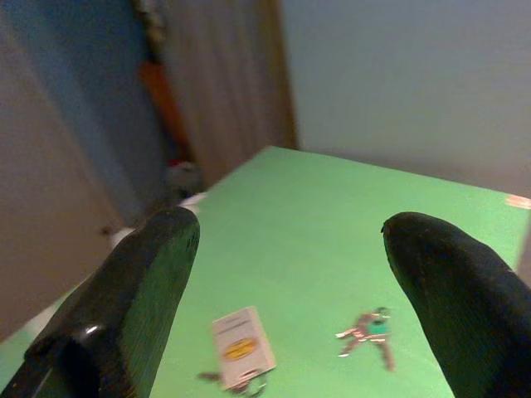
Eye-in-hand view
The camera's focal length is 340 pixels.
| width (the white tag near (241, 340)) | 0.05 meters |
